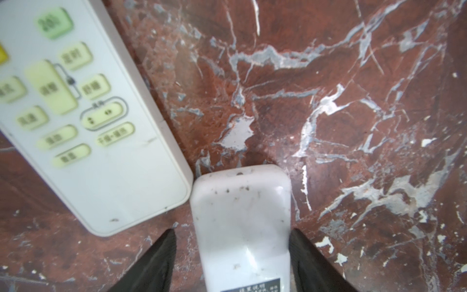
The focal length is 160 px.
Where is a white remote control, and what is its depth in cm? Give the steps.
Position in the image: (242, 228)
Endpoints: (194, 228), (290, 228)
Apparent size = 290 − 194 = 96 px
Actual size ≈ 5.1 cm
Depth = focal length × actual size / apparent size = 160 × 5.1 / 96 = 8.5 cm
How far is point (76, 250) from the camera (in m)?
0.102
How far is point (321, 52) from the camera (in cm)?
8.1
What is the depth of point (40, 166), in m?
0.069
